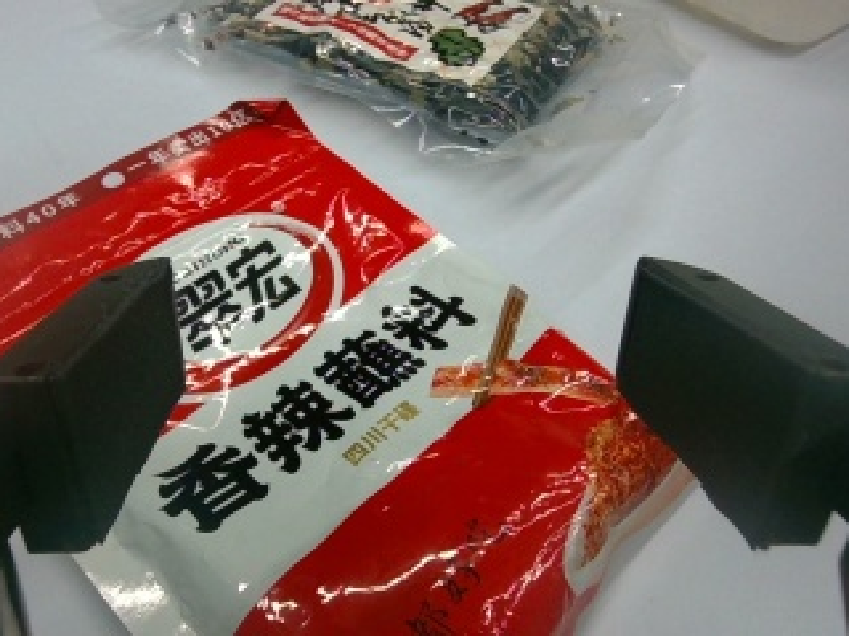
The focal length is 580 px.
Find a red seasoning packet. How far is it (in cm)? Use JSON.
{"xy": [407, 470], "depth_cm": 14.7}
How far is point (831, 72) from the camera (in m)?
0.309
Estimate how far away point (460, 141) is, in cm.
23.5
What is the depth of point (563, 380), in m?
0.167
